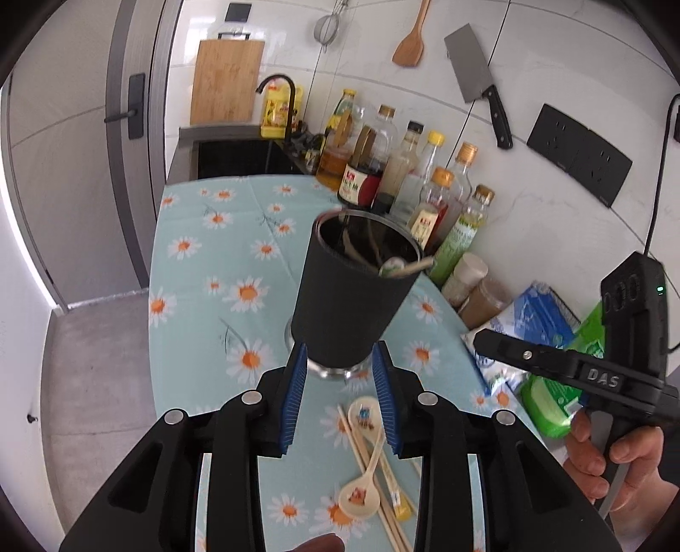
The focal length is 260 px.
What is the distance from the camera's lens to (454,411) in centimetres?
7.1

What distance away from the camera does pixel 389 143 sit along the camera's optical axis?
0.506 m

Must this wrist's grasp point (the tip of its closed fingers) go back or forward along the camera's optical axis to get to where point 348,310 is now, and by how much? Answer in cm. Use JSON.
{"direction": "forward", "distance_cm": 9.3}

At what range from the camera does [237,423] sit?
66 mm

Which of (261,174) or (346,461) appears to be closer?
(346,461)

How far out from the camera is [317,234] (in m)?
0.216

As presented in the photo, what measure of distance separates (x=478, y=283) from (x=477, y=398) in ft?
0.605

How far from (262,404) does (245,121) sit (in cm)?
110.7

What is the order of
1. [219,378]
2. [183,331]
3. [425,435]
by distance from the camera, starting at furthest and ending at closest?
[183,331] > [219,378] > [425,435]

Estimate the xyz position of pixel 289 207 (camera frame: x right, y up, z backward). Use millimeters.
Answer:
(-114, 167, -549)

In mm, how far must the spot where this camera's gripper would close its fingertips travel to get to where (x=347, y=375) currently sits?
192

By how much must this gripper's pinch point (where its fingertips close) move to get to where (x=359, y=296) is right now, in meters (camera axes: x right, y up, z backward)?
(0.014, 0.025, -0.080)

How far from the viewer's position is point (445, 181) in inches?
14.54

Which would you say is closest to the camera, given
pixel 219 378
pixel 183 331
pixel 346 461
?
pixel 346 461

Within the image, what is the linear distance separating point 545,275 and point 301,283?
376 mm

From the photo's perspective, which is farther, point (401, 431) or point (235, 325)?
point (235, 325)

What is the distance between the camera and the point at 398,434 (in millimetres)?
67

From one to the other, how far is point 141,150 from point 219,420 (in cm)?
118.3

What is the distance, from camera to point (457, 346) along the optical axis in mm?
384

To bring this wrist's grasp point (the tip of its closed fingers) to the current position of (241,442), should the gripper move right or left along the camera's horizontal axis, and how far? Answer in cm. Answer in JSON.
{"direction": "left", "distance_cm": 2.7}

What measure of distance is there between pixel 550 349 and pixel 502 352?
0.113ft

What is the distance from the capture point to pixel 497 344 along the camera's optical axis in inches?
5.86

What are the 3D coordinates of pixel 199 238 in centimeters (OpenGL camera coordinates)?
(-25.2, 8.1, -41.1)

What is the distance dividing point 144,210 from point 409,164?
1138 mm

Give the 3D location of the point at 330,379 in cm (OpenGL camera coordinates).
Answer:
(-1.3, -11.3, -29.8)

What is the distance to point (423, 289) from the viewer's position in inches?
18.16

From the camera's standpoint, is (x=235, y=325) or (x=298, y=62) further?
(x=298, y=62)
